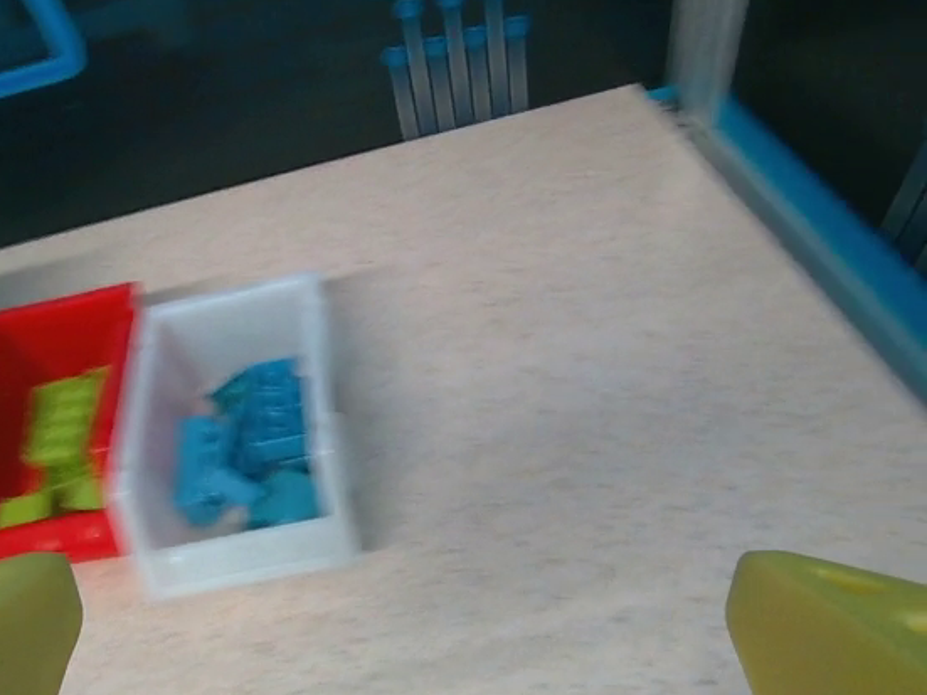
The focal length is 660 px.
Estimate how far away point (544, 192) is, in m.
0.562
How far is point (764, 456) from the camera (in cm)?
37.2
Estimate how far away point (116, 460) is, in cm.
37.0
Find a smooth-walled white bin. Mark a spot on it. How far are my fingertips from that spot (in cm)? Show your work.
Where the fingertips would meet: pixel (400, 586), depth: about 9.3 cm
Smooth-walled white bin: pixel (192, 342), depth: about 44.9 cm
Forward = object depth - fingertip depth = 44.9 - 9.3 = 35.6 cm
Right of the fingertips: about -13.7 cm
Down from the fingertips: about -3.4 cm
Distance = sqrt(forward^2 + right^2 + down^2) = sqrt(35.6^2 + (-13.7)^2 + (-3.4)^2) = 38.3 cm
